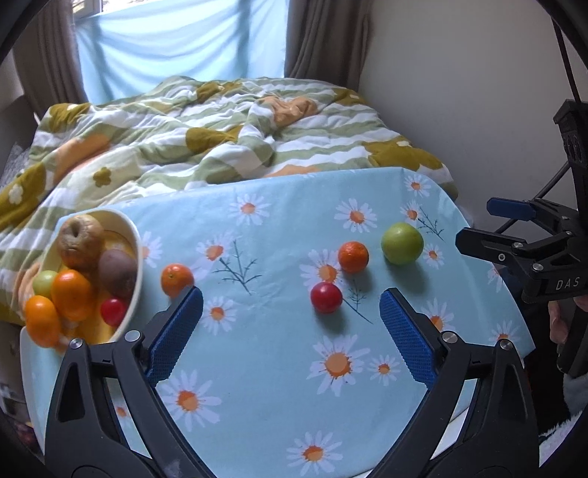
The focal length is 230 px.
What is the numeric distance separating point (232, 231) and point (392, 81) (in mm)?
1101

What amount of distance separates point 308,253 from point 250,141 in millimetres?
418

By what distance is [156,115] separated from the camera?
66.3 cm

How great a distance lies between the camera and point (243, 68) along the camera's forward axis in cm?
111.2

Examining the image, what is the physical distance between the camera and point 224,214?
28.9cm

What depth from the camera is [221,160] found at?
0.498 m

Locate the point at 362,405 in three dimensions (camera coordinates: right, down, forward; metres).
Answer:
(0.069, 0.170, 0.180)

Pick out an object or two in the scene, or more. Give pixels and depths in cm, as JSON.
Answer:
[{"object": "red fruit", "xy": [326, 298], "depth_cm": 21.9}]

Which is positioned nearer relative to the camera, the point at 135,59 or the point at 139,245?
the point at 139,245

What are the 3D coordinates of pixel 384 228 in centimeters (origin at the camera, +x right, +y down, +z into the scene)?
(12.6, -1.3, 30.3)

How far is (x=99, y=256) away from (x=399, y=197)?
433mm

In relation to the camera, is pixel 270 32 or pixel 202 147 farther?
pixel 270 32

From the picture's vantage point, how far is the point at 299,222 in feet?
0.966

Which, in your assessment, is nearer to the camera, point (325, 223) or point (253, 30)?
point (325, 223)

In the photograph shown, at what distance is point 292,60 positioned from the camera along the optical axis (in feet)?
3.440

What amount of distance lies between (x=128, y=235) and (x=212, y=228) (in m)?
0.112

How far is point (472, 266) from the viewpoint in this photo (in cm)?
27.0

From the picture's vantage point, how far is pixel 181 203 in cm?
29.2
